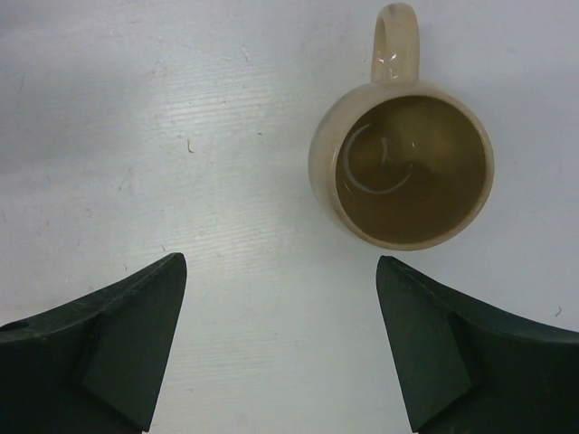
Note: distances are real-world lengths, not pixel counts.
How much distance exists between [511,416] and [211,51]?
258mm

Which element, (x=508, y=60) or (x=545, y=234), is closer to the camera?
(x=508, y=60)

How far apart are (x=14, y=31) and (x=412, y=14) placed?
10.50 inches

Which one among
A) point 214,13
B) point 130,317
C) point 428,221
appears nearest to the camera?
point 130,317

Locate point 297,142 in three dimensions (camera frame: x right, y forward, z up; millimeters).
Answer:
(7, 266, 55)

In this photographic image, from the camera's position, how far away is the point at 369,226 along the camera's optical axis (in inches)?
8.39

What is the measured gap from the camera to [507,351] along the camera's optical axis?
2.42 inches

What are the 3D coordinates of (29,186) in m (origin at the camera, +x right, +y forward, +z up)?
(-0.205, 0.280, 0.023)

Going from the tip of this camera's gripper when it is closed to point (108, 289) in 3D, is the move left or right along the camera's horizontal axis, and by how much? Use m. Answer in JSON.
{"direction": "left", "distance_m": 0.048}

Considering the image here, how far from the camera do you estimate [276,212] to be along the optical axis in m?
0.28

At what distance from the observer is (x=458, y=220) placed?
19.1 centimetres

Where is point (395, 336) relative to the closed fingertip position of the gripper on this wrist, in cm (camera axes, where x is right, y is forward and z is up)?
(4.1, -2.6, -2.3)

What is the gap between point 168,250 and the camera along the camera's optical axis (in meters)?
0.29

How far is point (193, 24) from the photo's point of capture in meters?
0.24

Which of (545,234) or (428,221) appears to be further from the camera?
(545,234)

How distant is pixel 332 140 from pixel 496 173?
0.16 meters

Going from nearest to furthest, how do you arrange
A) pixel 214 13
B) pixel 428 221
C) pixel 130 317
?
pixel 130 317 < pixel 428 221 < pixel 214 13

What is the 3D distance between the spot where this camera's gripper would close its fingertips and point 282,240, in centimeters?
13.8

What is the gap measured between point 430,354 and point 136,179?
0.815 ft

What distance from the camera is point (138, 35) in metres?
0.25

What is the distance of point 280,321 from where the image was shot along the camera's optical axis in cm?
30.8

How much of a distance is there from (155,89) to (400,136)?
0.18m

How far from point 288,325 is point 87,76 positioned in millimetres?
250

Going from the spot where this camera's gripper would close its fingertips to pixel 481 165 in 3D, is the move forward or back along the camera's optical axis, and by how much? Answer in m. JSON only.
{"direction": "forward", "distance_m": 0.034}

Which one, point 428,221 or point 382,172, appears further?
point 382,172

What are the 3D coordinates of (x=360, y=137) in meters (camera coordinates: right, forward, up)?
(0.052, 0.255, 0.056)

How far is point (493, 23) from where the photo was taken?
0.24m
